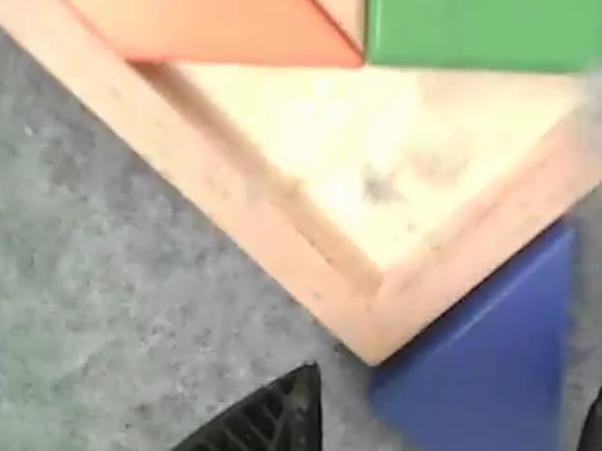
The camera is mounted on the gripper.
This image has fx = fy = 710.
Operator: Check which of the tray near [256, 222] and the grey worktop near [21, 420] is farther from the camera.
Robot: the grey worktop
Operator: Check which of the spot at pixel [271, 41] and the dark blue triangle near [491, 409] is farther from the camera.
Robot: the dark blue triangle near [491, 409]
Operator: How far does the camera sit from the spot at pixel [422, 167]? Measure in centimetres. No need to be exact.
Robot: 12 centimetres
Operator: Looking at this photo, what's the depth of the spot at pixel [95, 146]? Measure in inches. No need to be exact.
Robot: 5 inches
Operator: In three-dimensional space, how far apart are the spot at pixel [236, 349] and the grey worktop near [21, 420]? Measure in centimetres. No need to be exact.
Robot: 5 centimetres
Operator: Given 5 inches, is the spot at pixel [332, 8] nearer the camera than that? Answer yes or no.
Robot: yes
